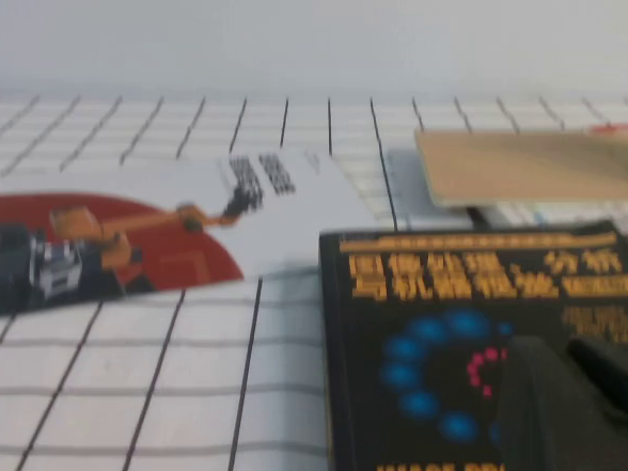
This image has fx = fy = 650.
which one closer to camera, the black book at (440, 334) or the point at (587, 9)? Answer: the black book at (440, 334)
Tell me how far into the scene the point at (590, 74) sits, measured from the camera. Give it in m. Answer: 0.710 m
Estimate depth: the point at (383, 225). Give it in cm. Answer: 47.8 cm
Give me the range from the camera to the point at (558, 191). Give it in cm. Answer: 46.9 cm
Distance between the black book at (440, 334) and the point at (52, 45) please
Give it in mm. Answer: 569 mm
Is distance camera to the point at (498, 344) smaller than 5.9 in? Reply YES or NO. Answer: NO
